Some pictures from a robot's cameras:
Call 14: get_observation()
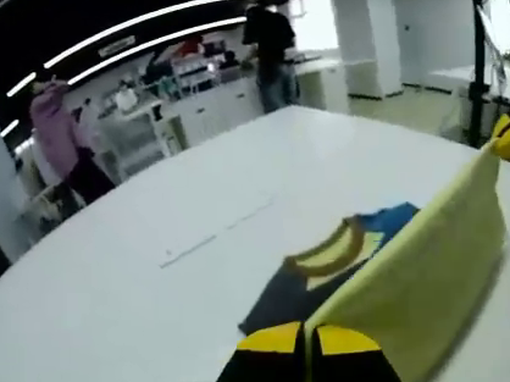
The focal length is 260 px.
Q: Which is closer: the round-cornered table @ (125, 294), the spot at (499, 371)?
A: The spot at (499, 371) sits closer.
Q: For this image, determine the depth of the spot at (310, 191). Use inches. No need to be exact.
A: Its depth is about 20 inches.
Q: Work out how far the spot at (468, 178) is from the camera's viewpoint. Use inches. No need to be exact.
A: 7 inches or so.
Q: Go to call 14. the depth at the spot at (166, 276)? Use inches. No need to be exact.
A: It's roughly 16 inches from the lens.
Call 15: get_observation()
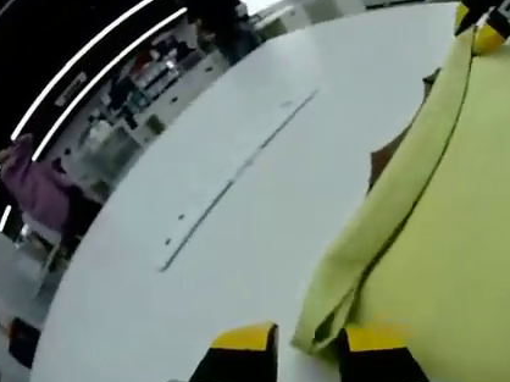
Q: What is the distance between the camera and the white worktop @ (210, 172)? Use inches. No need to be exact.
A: 13 inches from the camera.
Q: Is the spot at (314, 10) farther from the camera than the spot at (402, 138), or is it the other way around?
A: The spot at (314, 10) is farther.
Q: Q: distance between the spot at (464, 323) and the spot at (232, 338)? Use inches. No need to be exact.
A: I'd say 4 inches.
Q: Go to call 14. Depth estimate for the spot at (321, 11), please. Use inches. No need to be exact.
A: 167 inches from the camera.
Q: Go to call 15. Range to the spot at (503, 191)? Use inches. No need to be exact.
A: The spot at (503, 191) sits about 4 inches away.
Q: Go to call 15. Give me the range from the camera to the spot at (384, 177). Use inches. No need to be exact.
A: About 6 inches from the camera.
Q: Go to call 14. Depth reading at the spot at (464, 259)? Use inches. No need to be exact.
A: Somewhere near 6 inches.
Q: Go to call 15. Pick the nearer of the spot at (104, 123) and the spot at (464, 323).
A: The spot at (464, 323), I think.
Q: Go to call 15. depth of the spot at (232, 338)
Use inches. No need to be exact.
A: Depth: 4 inches.
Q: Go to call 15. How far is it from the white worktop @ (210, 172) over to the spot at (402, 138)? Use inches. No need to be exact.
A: It comes to 9 inches.
